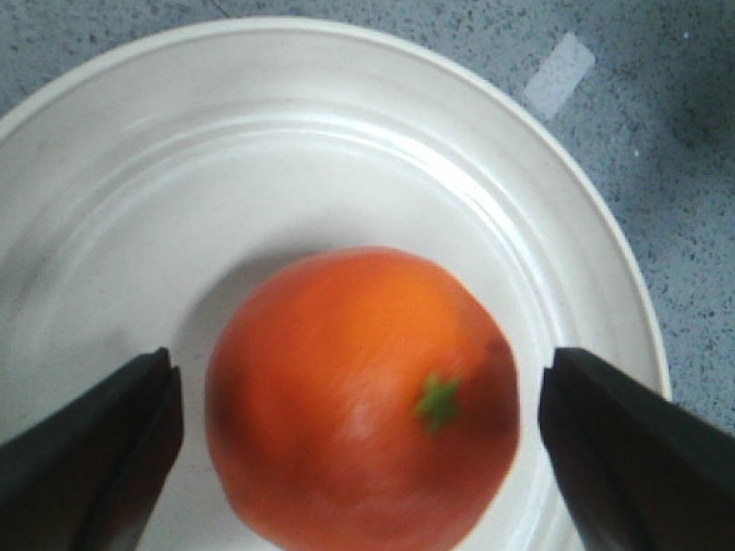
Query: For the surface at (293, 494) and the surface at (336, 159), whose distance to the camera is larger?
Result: the surface at (336, 159)
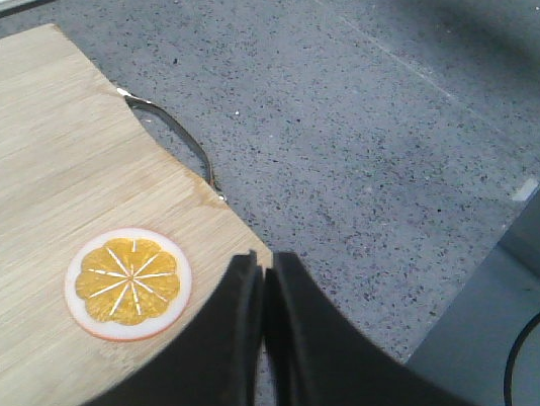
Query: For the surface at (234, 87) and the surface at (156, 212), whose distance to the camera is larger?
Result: the surface at (234, 87)
